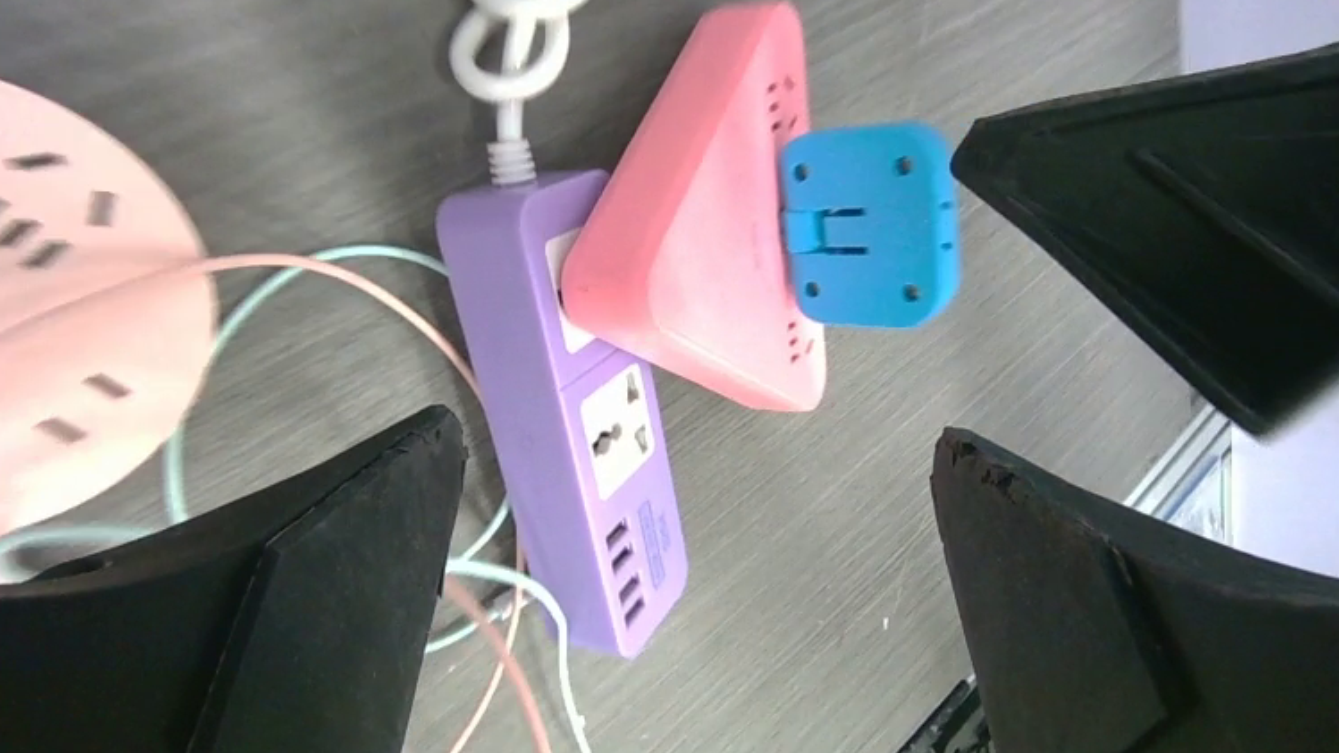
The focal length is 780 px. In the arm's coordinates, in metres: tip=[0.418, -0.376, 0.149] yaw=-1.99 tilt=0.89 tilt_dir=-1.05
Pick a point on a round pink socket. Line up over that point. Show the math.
Round pink socket: pixel (83, 372)
Where the gripper would land: (510, 356)
Error right in the image: about -0.097 m
Error up in the image: about 0.007 m (as if seen from straight overhead; perspective puts the point's pixel below the landing spot)
Image right, in the arm's axes = (cos(yaw), sin(yaw)) = (cos(-1.99), sin(-1.99)) = (-0.407, -0.913)
Image up, in the arm's axes = (-sin(yaw), cos(yaw)) = (0.913, -0.407)
Move = error right * image right + error up * image up = -0.097 * (-0.407, -0.913) + 0.007 * (0.913, -0.407) = (0.046, 0.086) m
Target = tip + move = (0.418, -0.376) + (0.046, 0.086) = (0.464, -0.290) m
Distance to move = sqrt(0.046^2 + 0.086^2) = 0.098 m
Lined up before moving (within 0.02 m)? 0.098 >= 0.02, so no
